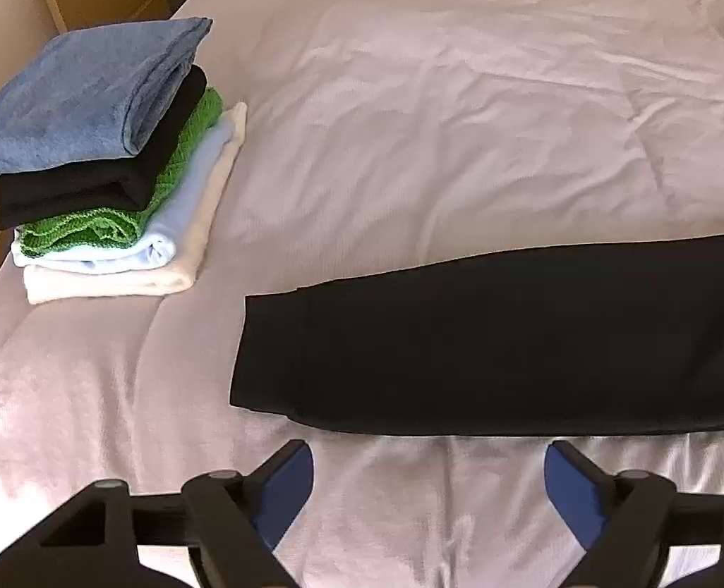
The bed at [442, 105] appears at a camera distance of 69 centimetres.
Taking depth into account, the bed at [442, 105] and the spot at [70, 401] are 58 centimetres apart.
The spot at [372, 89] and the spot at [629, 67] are 44 centimetres apart.
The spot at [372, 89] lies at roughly 70 centimetres from the camera.
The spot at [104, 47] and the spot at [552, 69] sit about 64 centimetres from each other.
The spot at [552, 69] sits 74 centimetres from the camera.
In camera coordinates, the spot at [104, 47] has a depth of 51 centimetres.
